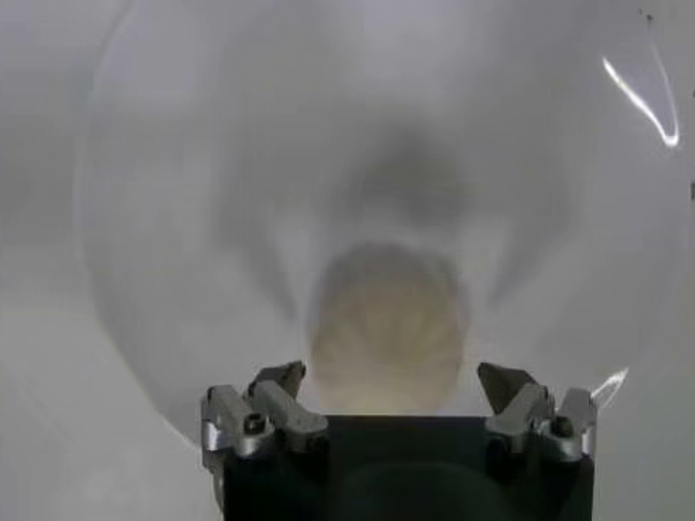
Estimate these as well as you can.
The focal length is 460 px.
The baozi near (x=387, y=329) sits 259 mm from the camera.
Measured from the camera, the surface at (x=136, y=411) is 256 mm away.
The distance from the camera to the surface at (x=364, y=264) comes out to 256 mm.
